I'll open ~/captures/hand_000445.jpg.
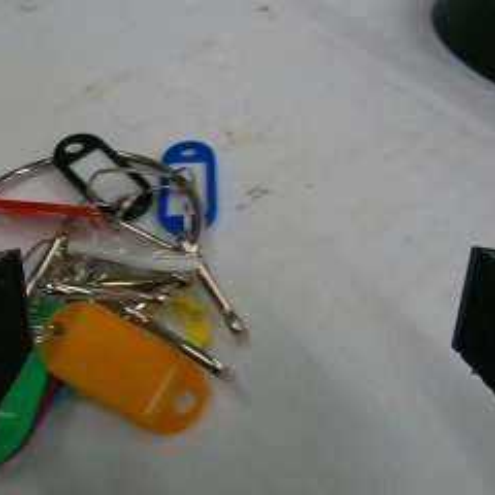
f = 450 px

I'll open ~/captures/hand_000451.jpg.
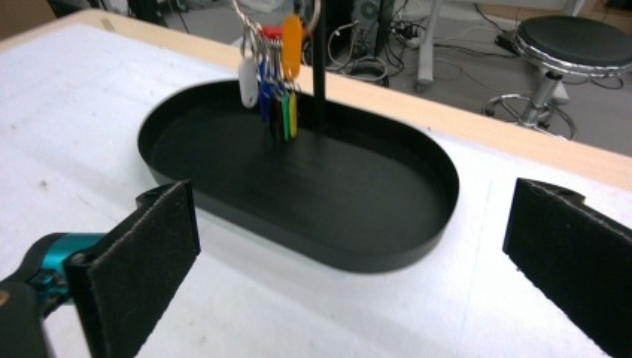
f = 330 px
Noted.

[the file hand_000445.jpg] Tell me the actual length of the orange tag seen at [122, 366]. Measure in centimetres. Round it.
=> My estimate is 5 cm.
